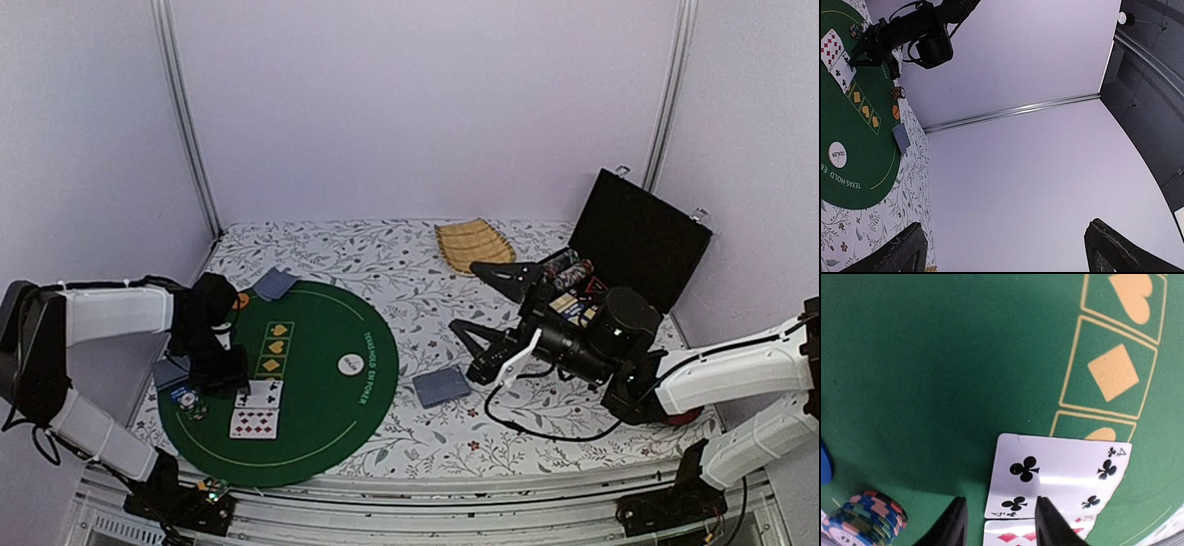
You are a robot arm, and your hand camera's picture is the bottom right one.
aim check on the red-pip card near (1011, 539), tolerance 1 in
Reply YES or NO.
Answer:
NO
